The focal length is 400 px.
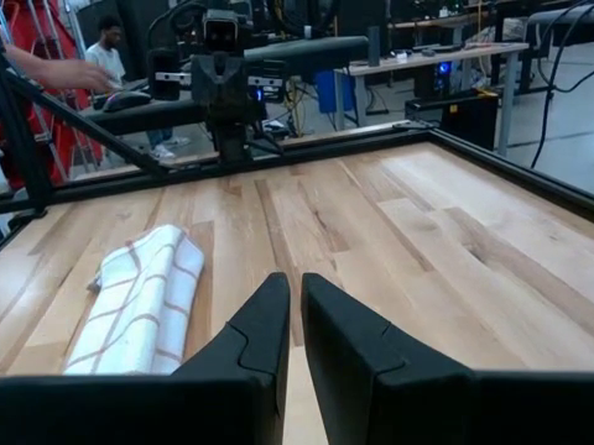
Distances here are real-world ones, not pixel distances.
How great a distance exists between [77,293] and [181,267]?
0.435 ft

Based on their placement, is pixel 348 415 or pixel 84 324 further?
pixel 84 324

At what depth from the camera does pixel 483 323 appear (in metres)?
0.324

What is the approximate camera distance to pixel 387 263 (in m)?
0.414

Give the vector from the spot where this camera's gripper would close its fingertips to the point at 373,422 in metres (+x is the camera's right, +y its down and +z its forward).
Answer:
(0.010, 0.010, -0.050)

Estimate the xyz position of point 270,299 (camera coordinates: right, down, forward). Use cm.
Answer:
(-0.6, 1.7, 8.5)

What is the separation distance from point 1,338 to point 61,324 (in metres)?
0.057

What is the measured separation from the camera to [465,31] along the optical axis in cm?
317.4

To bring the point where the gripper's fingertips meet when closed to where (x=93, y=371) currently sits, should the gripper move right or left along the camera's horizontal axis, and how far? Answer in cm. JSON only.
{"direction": "left", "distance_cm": 14.8}

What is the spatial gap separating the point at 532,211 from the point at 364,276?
0.760ft

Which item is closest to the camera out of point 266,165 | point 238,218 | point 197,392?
point 197,392

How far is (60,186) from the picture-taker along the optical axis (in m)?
0.761

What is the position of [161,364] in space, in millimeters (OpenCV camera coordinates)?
(-102, 107, 292)

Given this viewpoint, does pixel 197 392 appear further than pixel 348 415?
No

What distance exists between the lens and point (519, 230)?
450 mm

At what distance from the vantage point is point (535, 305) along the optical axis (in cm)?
33.6

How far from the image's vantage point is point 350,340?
0.068 meters

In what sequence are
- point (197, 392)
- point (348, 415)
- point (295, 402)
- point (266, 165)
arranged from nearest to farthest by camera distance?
1. point (197, 392)
2. point (348, 415)
3. point (295, 402)
4. point (266, 165)

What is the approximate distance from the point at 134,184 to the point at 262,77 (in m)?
0.341

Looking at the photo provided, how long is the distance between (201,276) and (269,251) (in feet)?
0.275

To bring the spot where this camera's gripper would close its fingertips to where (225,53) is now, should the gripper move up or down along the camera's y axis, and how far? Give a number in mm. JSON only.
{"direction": "up", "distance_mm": 254}

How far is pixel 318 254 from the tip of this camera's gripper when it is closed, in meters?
0.339

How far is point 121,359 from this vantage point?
0.904 ft

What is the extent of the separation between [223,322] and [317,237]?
0.173m

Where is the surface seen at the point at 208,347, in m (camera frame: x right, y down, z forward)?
(-0.014, 0.020, 0.064)

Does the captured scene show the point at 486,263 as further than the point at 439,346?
Yes

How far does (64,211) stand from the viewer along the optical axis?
2.229 feet
